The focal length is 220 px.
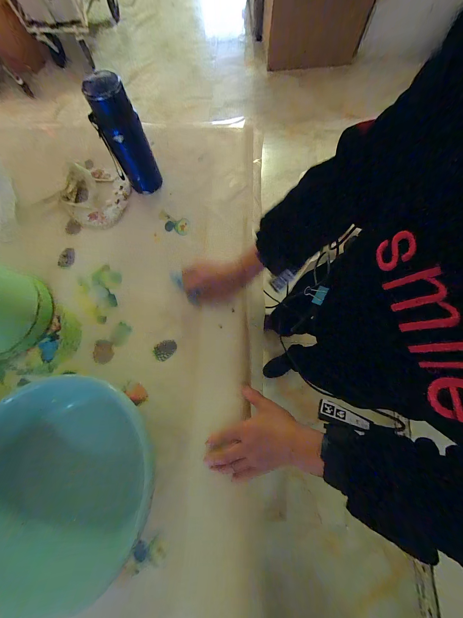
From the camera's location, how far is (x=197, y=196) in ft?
1.686

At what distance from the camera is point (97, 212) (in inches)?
19.22

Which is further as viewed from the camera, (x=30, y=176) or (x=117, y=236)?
(x=30, y=176)

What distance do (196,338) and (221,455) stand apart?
19.7 centimetres

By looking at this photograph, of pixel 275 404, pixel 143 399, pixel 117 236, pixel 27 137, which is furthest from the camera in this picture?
pixel 27 137

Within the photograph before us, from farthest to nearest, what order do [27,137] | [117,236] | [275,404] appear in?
[27,137]
[117,236]
[275,404]

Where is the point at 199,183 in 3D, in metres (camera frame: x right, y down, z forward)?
(-0.076, -0.302, 0.518)

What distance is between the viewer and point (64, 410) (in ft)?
1.150

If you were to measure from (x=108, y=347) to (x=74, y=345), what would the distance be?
0.069 meters

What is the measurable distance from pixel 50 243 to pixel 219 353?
452mm

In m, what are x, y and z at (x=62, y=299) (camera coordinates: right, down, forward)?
(-0.348, -0.020, 0.445)

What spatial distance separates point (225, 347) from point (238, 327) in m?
0.047

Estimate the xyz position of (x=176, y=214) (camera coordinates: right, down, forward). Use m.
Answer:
(-0.126, -0.215, 0.491)

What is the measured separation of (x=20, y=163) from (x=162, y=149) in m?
0.456

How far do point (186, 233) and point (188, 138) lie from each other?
0.276m

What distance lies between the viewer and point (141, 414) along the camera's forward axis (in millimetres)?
375

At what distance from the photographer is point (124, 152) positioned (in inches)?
16.47

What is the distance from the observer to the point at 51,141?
618 millimetres

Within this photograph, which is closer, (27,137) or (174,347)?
(174,347)

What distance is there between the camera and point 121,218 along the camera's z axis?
0.490 meters

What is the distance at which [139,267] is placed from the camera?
448mm

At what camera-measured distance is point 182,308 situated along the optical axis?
42.7cm
